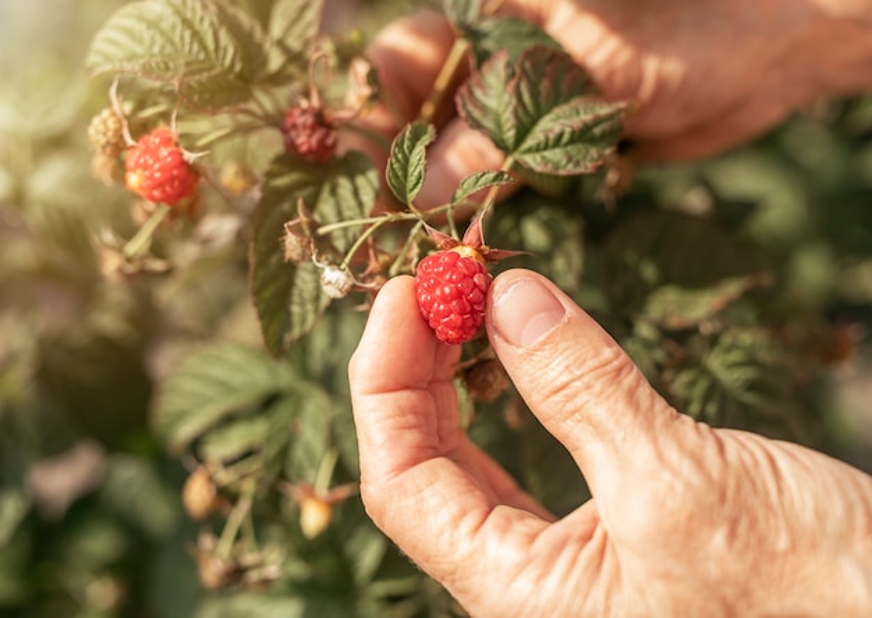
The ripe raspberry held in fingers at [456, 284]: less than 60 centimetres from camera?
yes
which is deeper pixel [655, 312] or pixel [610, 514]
pixel [655, 312]
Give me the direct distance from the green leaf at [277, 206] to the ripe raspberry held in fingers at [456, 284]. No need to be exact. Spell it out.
seven centimetres
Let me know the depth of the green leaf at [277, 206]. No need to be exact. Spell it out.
thirty-three centimetres
